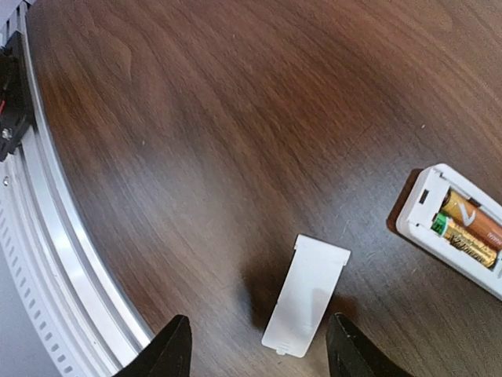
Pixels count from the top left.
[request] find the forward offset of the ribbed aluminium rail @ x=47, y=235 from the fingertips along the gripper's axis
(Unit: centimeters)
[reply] Approx. 7.3 centimeters
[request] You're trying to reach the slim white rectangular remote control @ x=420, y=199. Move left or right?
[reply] Right
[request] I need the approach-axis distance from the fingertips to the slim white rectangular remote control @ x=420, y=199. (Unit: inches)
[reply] Approx. 1.1 inches
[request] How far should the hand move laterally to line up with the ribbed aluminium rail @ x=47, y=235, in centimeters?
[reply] 16.8 centimeters left
